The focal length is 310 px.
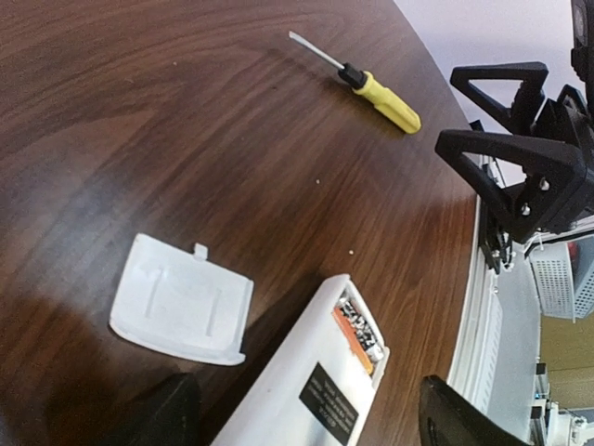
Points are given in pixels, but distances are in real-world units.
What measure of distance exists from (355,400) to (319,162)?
0.400 ft

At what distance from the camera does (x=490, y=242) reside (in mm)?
351

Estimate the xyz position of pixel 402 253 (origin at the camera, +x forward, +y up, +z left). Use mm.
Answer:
(208, -14, -67)

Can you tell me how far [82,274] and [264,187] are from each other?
0.085m

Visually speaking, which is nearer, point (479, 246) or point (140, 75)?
point (140, 75)

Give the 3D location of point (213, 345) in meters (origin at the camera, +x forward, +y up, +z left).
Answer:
(0.104, -0.040, 0.033)

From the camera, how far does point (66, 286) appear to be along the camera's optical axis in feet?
0.251

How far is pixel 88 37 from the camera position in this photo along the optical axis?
9.1 centimetres

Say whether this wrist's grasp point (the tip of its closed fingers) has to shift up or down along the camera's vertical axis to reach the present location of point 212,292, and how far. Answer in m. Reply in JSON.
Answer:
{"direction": "up", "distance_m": 0.031}

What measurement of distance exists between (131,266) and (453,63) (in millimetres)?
575

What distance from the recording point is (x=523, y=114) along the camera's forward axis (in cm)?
19.8

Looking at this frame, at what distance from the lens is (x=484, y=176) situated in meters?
0.158

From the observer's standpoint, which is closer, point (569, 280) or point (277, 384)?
point (277, 384)

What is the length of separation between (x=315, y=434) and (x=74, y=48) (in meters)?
0.175

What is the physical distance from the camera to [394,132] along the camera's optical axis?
245 millimetres

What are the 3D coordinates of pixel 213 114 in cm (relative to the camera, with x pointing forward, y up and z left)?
(12.8, 5.2, 4.1)

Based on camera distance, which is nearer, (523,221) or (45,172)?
(45,172)

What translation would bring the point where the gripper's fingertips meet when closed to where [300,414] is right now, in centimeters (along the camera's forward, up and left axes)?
(0.2, -0.9, 0.3)

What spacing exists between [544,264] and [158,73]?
843 millimetres

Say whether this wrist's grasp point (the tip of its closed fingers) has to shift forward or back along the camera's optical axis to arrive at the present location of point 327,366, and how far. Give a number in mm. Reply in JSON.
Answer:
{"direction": "forward", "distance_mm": 20}

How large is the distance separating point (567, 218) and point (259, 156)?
177mm

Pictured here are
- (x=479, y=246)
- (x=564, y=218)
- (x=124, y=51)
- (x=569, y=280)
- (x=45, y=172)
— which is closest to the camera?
(x=45, y=172)

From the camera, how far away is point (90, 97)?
0.091m

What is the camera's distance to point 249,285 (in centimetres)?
12.0

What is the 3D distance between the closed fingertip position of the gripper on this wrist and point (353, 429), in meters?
0.041

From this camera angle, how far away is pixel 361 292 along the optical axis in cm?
17.0

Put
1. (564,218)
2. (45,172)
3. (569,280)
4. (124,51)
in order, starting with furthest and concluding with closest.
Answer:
(569,280), (564,218), (124,51), (45,172)
